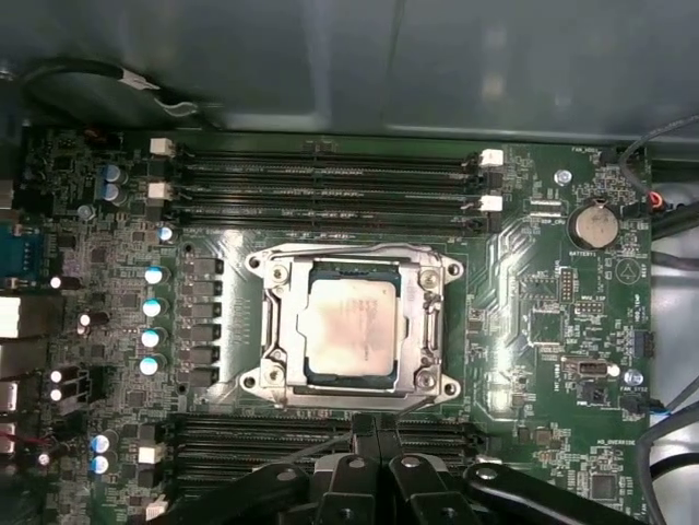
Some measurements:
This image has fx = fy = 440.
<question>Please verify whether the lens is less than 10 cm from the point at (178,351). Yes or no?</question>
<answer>no</answer>
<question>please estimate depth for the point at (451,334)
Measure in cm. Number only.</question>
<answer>20.4</answer>
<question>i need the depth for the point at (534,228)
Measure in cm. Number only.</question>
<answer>20.7</answer>
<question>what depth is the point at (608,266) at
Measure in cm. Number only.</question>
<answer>20.6</answer>
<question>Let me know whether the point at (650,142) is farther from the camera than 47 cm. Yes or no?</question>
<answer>no</answer>
